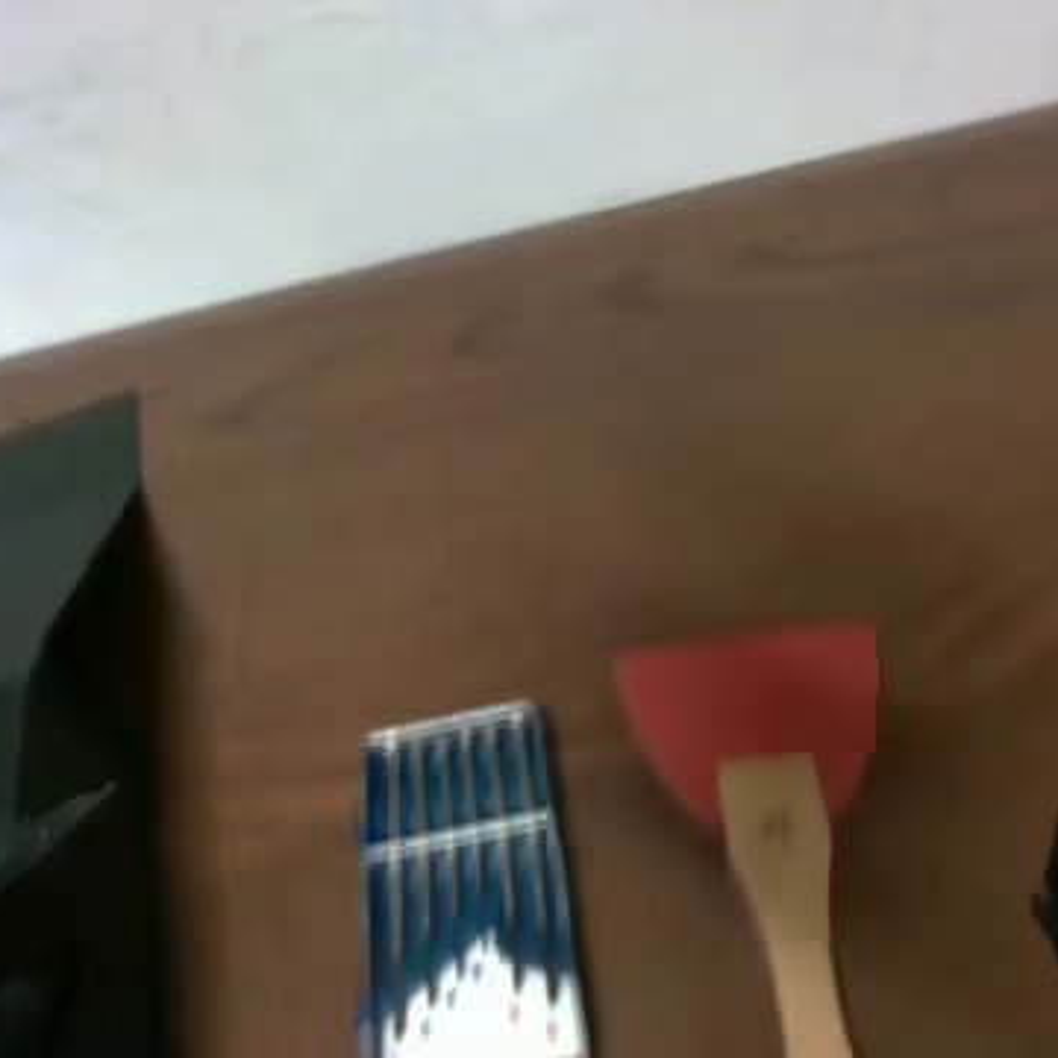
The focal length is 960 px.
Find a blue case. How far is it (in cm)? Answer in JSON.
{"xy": [471, 980], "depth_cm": 31.3}
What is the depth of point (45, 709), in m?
0.320
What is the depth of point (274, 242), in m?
0.546
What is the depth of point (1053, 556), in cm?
37.9
